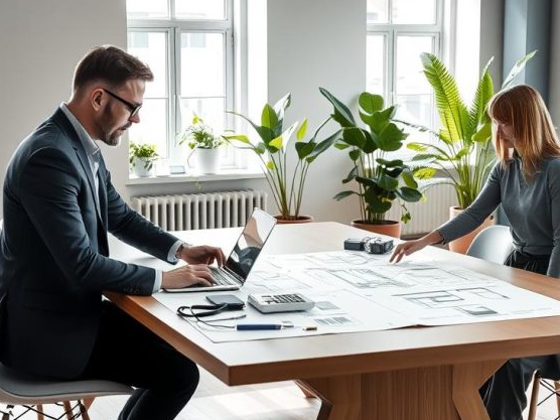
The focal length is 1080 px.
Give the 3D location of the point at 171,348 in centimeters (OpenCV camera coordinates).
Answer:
(-34, 43, 338)

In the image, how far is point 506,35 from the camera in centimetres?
825

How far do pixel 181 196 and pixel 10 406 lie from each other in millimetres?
4020

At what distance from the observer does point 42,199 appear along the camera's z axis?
317 centimetres

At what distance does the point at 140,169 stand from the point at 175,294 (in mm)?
4145

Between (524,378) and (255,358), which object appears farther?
(524,378)

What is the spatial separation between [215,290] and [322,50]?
15.3ft

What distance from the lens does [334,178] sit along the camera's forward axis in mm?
7916

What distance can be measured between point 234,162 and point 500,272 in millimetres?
4417

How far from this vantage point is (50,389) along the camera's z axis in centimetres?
314

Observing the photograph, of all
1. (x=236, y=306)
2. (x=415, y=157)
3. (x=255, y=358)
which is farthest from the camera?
(x=415, y=157)

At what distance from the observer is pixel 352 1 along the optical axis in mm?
7777

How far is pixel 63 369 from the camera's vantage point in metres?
3.21

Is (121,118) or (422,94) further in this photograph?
(422,94)

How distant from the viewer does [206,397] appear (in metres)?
4.78

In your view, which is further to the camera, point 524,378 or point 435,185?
point 435,185

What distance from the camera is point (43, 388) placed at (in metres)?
3.15

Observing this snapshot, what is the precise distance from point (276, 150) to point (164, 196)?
0.83m

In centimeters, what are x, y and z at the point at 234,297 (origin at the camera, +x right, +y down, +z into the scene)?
(-13, 25, 311)

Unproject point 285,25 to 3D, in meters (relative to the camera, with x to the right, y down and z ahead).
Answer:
(0.04, -1.27, 7.54)

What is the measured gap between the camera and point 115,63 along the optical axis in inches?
132

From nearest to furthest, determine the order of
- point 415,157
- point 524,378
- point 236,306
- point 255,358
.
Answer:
point 255,358 < point 236,306 < point 524,378 < point 415,157

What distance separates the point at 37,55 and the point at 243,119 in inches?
64.4
